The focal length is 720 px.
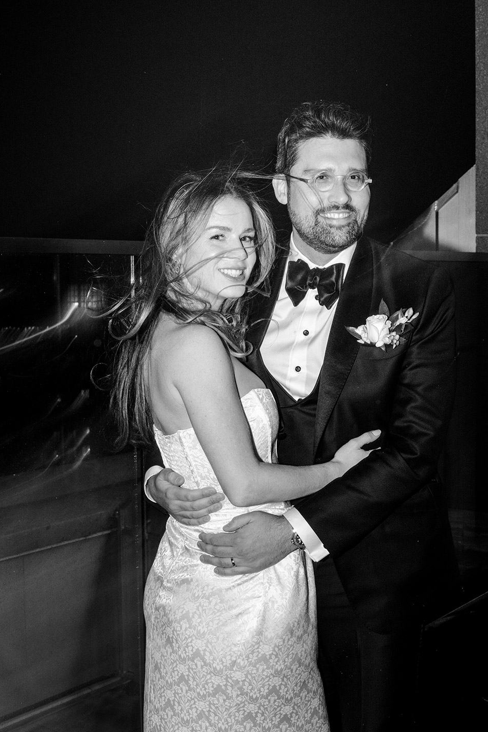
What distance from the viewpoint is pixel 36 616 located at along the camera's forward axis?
6.85 ft

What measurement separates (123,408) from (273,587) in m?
0.57

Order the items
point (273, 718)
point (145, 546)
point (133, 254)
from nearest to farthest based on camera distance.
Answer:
point (273, 718), point (133, 254), point (145, 546)

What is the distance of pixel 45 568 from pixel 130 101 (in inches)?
52.4

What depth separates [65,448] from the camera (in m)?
2.12

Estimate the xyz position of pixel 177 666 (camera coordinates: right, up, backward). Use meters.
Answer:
(-0.15, -0.68, -1.63)

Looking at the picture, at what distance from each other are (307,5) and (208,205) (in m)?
0.76

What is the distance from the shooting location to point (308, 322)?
192 cm

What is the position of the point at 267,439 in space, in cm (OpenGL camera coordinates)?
(5, -16, -162)

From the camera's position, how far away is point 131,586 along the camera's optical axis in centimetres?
234

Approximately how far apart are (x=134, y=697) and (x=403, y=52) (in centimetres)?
222

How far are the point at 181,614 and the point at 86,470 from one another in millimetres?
737

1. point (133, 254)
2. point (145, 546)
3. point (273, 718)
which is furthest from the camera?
point (145, 546)

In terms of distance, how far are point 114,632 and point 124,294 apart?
1062 mm

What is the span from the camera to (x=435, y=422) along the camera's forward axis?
5.76 feet

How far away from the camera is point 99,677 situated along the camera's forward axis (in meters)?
2.25

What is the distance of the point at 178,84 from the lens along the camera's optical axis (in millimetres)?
1739

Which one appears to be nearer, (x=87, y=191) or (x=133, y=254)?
(x=87, y=191)

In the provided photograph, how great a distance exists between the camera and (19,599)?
6.70ft

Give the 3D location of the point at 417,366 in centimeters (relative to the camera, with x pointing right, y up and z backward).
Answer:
(43, 0, -177)

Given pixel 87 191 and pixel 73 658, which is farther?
pixel 73 658

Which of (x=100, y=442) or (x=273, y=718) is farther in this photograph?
(x=100, y=442)

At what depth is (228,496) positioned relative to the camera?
1.56 metres
